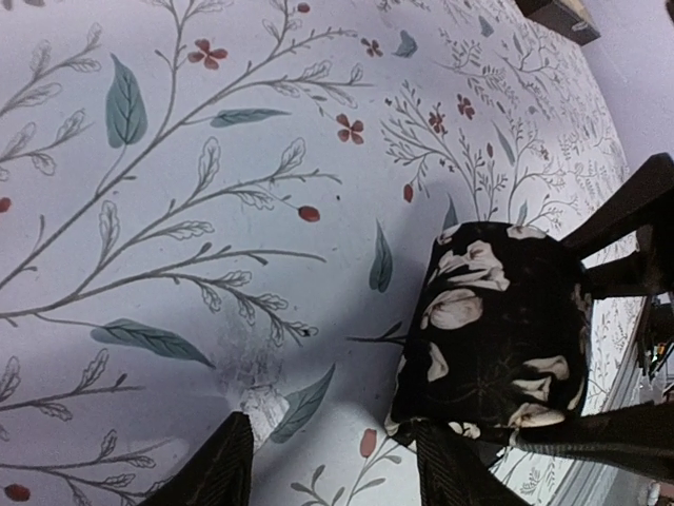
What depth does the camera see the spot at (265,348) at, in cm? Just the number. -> 10.5
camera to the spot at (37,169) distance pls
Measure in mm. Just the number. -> 76
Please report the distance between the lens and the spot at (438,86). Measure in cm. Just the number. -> 17.8
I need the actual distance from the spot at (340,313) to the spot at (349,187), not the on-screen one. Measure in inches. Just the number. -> 1.8
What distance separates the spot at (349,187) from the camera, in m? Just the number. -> 0.132
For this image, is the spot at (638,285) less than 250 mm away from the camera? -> yep
